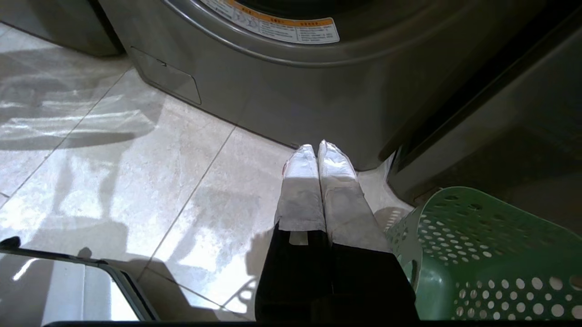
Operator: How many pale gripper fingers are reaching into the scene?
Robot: Two
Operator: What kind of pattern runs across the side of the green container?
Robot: It is covered in rows of small round holes.
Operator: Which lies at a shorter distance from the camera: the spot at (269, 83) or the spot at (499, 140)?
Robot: the spot at (499, 140)
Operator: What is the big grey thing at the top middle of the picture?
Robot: A front-loading laundry machine
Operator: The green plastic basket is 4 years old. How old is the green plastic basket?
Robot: 4 years
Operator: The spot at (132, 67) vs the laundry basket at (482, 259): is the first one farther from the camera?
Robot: Yes.
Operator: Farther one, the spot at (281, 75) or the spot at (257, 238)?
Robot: The spot at (257, 238), I'd say.
